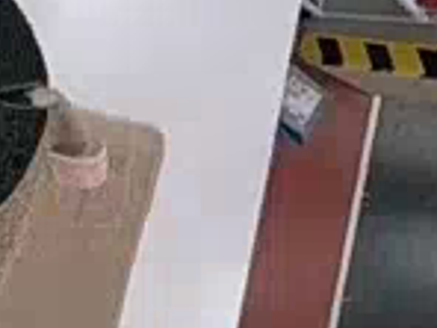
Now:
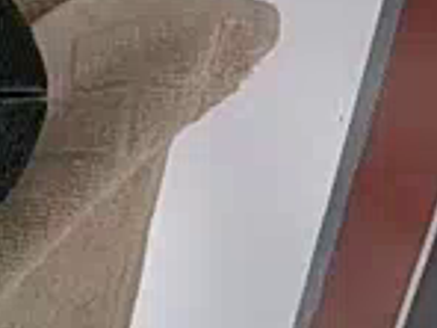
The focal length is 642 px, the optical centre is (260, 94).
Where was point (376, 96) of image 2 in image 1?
[251, 278]
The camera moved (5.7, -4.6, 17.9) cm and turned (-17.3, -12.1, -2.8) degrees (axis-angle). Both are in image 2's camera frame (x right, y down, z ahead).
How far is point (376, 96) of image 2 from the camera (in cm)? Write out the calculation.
Same point in image 1: (251, 278)
Lens distortion: small
Without the rotation = (251, 278) rotated by (17.3, 12.1, 2.8) degrees = (383, 83)
Shift in y = 83 - 96 = -13 px
Pixels from centre = 83 - 94 = -11 px
Depth = (focal length * move down - pixels from centre * move ahead) / shift = (642 * (-4.6) - (-11) * 17.9) / (-13) = (-2953.2 - (-196.9)) / (-13) = -2756.3 / (-13) = 212.0 cm
